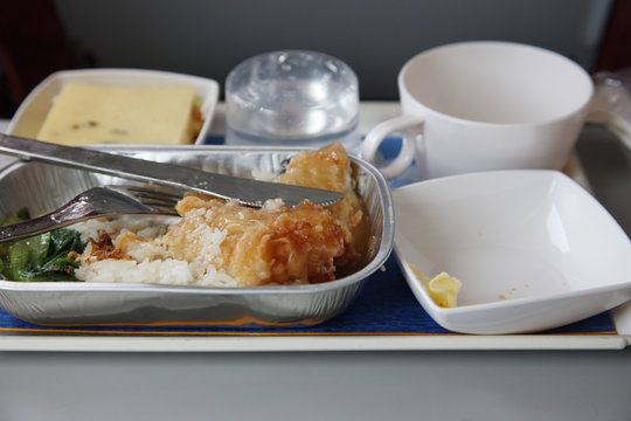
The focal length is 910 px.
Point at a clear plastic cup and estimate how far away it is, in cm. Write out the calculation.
Location: (292, 101)
Edge pixels: (226, 99), (358, 102)
Size in pixels = sqrt((358 - 226)^2 + (102 - 99)^2) = 132 px
True size: about 6.4 cm
Distance = focal length * true size / size in pixels = 910 * 6.4 / 132 = 44.1 cm
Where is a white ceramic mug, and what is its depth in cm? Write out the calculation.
Location: (485, 109)
Edge pixels: (366, 137), (593, 90)
Size in pixels = sqrt((593 - 366)^2 + (137 - 90)^2) = 232 px
True size: about 11.2 cm
Distance = focal length * true size / size in pixels = 910 * 11.2 / 232 = 43.9 cm
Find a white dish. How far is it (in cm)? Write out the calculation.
Location: (108, 76)
Edge pixels: (19, 107), (217, 85)
Size in pixels = sqrt((217 - 19)^2 + (107 - 85)^2) = 199 px
True size: about 10.7 cm
Distance = focal length * true size / size in pixels = 910 * 10.7 / 199 = 48.9 cm
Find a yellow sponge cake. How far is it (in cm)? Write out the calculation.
Location: (122, 115)
Edge pixels: (46, 117), (199, 114)
Size in pixels = sqrt((199 - 46)^2 + (117 - 114)^2) = 153 px
True size: about 7.7 cm
Distance = focal length * true size / size in pixels = 910 * 7.7 / 153 = 45.8 cm
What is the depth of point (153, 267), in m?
0.350
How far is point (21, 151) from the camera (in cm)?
38.6
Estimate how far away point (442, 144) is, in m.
0.413
